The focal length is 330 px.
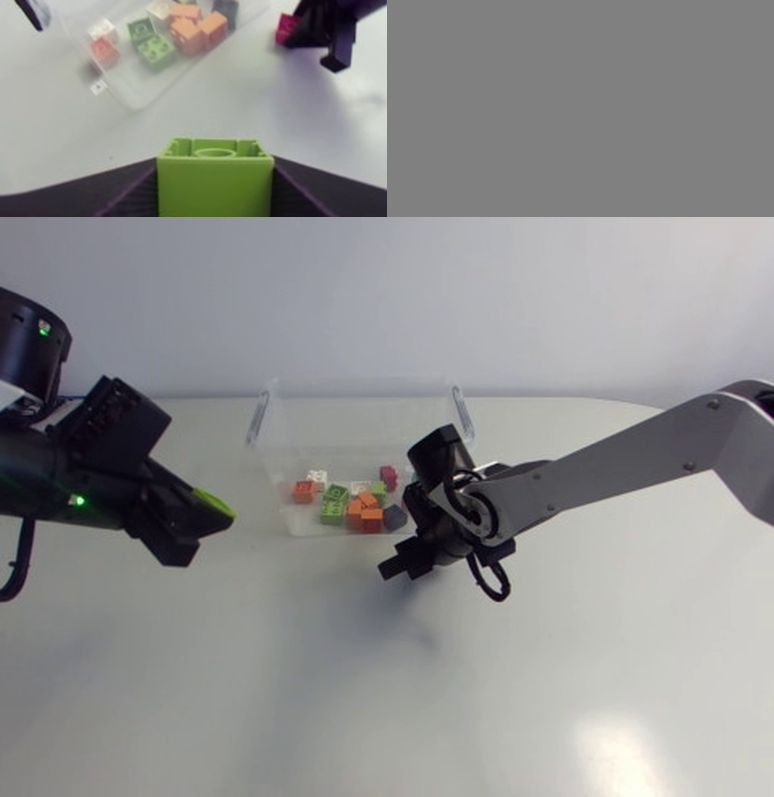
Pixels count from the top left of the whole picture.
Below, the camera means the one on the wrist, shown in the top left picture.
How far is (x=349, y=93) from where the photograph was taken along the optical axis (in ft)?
1.082

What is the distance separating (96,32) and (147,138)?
144mm

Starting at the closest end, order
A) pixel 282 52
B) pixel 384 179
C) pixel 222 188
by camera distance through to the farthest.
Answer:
pixel 222 188 < pixel 384 179 < pixel 282 52

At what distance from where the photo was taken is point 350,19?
0.945 feet

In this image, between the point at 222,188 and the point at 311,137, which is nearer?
the point at 222,188

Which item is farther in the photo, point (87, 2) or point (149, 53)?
point (149, 53)

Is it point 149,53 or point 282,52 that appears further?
point 282,52

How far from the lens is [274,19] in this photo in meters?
0.393

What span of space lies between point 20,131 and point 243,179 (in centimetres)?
35.4

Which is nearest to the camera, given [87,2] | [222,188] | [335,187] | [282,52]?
[335,187]

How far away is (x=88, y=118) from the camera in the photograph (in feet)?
1.169

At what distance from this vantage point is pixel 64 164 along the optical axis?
0.333 metres

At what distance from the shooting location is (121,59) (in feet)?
0.869

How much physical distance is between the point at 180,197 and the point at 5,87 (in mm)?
404

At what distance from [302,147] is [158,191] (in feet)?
0.821

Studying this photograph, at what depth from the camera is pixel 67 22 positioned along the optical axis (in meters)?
0.189

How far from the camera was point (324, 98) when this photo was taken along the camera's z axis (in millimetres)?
332

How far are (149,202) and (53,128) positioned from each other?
315 mm

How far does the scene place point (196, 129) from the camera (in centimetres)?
33.4

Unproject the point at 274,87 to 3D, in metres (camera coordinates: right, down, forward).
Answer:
(0.088, -0.023, 0.347)

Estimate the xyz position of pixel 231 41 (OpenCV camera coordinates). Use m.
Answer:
(0.045, -0.081, 0.385)

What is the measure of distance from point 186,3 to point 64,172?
21.6 cm

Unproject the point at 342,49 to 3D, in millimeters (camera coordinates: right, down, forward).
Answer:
(140, -53, 279)
